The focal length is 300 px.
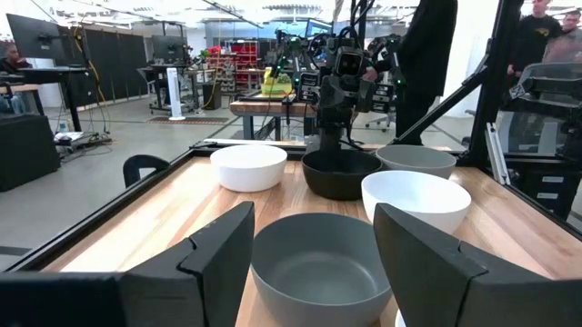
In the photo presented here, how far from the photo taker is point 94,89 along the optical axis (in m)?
4.21

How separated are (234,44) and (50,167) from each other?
118.07 inches

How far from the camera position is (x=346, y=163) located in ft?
2.18

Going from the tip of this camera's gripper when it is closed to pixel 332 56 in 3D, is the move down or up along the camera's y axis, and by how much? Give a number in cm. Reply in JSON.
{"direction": "up", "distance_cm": 24.8}

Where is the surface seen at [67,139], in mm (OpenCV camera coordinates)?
(-2723, -316, 3521)

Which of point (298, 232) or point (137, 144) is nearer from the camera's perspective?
point (298, 232)

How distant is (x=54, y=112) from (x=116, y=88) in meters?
0.97

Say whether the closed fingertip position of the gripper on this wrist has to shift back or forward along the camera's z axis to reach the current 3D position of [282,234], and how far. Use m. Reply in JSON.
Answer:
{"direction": "forward", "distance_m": 0.278}

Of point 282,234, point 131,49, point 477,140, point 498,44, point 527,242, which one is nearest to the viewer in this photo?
point 282,234

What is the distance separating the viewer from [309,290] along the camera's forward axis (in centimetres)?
33.8

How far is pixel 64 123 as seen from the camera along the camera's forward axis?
148.28 inches

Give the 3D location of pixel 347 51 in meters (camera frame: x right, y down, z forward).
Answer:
(0.106, -0.221, 0.567)

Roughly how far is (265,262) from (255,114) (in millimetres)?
1477

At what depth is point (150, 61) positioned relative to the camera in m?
4.96

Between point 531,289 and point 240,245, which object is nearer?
point 531,289

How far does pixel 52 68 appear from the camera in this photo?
3.31 m

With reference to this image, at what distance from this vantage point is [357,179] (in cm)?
53.0

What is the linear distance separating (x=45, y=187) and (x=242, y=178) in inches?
116.38

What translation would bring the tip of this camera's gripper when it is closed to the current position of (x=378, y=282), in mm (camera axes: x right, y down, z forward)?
(91, 118, 235)

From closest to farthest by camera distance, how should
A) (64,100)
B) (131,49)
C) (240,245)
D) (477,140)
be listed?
(240,245)
(477,140)
(64,100)
(131,49)

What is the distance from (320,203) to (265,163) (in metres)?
0.19

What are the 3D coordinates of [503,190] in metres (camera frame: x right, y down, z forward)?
(0.434, 0.051, 0.602)

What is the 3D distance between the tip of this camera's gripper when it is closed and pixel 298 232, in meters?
0.30

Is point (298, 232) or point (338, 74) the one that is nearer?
point (298, 232)

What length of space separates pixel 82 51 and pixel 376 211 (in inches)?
183.13

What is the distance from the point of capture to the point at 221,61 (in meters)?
4.74

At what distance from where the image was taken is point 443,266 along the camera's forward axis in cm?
6.7
